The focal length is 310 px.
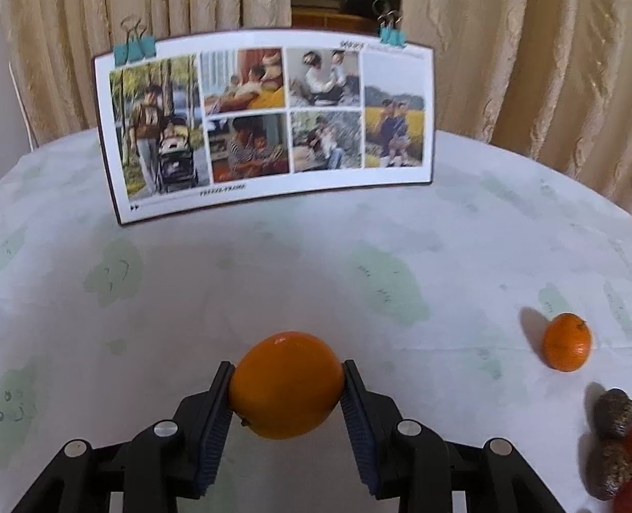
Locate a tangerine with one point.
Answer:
[566, 342]

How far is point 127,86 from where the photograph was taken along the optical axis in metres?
0.174

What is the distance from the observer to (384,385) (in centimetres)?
14.6

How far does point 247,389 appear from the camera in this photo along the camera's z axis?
92 mm

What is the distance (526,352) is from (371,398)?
5.73 inches

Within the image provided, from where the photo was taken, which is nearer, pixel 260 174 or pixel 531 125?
pixel 260 174

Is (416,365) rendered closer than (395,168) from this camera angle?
Yes

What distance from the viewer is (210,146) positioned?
0.219 meters

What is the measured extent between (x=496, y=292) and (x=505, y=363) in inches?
2.34

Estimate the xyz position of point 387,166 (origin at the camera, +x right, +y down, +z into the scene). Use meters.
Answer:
(0.067, -0.084, 0.278)

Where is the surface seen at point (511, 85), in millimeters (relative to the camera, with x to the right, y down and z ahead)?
(436, -388, 517)

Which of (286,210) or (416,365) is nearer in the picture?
(416,365)

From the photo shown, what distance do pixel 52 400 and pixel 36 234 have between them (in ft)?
0.592

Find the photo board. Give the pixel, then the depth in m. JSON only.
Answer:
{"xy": [269, 121], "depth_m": 0.227}

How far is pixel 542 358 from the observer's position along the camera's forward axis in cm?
16.3

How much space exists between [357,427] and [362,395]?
0.035 ft

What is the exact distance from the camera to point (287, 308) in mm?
176

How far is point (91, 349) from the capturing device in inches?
5.45

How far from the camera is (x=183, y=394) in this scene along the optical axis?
0.131 meters
